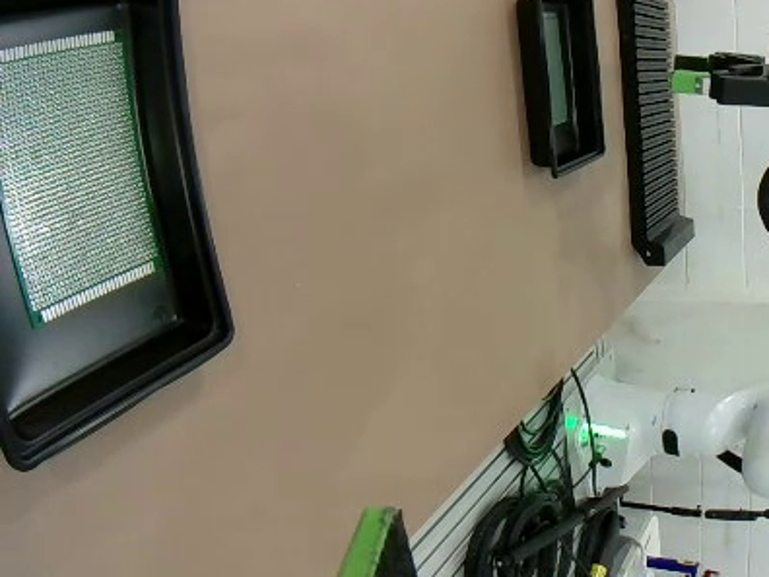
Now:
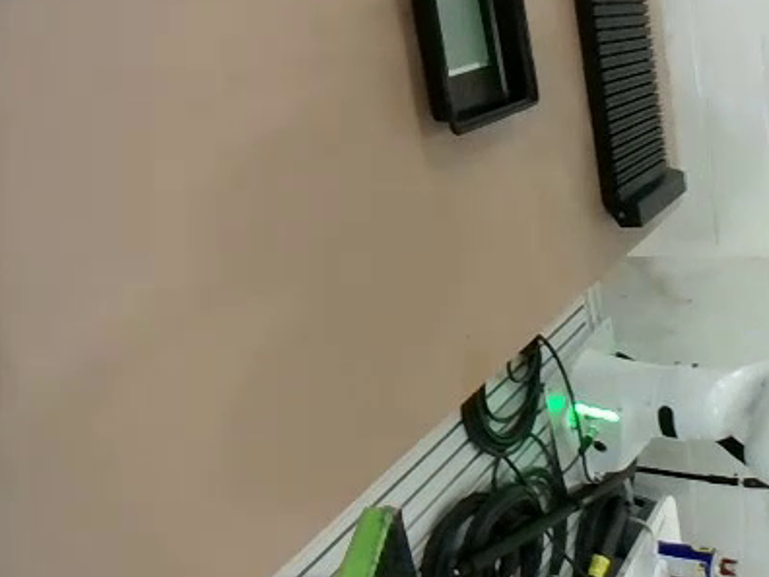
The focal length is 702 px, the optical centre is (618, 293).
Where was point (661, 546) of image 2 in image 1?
[649, 560]
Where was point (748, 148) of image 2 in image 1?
[722, 200]
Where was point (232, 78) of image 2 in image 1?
[411, 115]
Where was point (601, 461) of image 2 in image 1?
[606, 476]
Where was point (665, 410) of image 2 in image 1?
[667, 430]
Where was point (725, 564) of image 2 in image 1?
[709, 575]
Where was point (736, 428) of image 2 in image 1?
[733, 444]
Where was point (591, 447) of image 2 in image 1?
[598, 463]
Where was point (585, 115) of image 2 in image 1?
[625, 166]
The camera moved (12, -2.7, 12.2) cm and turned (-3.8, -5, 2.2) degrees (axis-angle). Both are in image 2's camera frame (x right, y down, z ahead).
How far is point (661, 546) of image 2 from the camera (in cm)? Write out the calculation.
In image 1: (649, 560)
Lens distortion: too large to triangulate
Depth ≈ 125.7 cm
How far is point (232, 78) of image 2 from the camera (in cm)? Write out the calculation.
In image 1: (411, 115)
Lens distortion: too large to triangulate
Depth ≈ 36.8 cm
